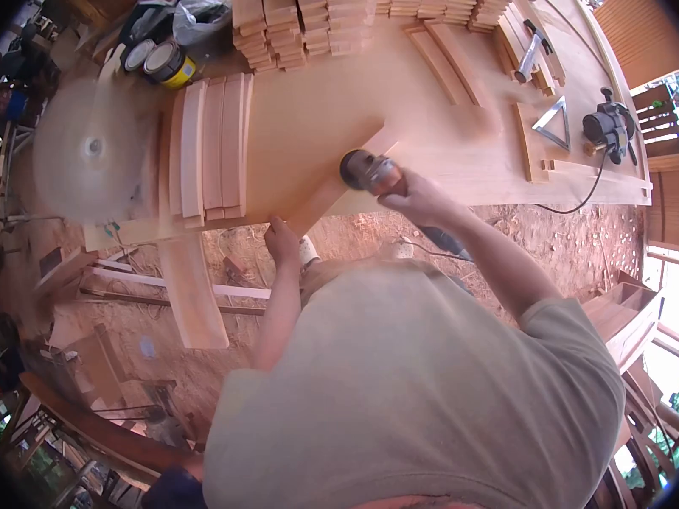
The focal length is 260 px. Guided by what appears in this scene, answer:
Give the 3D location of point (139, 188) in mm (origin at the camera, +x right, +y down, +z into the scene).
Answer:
(-500, -162, 493)

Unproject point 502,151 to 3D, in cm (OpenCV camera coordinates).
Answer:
(41.4, -25.8, 52.6)

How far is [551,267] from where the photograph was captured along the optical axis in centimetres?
132.7

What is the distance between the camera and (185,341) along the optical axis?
2.015 ft

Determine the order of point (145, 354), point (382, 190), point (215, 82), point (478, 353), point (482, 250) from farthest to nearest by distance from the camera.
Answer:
point (145, 354) → point (215, 82) → point (382, 190) → point (482, 250) → point (478, 353)

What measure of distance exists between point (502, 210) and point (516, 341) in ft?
4.519

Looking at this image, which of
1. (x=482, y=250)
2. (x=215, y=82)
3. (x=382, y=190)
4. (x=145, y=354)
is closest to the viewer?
(x=482, y=250)

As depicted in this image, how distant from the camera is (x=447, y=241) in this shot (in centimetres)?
45.9

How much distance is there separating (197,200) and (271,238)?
190mm

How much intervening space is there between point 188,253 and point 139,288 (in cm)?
125.1

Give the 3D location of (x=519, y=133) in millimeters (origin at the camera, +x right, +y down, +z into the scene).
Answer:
(478, -316, 511)

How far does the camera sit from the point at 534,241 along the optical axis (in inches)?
52.01

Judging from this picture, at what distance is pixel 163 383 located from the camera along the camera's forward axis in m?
1.299

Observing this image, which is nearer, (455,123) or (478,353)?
(478,353)

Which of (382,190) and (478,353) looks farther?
(382,190)

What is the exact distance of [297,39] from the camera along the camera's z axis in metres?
0.412

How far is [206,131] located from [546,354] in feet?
2.344

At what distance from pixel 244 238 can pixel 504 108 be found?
1.318m

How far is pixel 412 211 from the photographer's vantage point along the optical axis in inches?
16.63

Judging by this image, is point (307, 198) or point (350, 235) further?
point (350, 235)

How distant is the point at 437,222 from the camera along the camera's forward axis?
0.393m

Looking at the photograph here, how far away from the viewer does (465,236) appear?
363 mm

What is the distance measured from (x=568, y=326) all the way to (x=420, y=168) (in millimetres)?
503
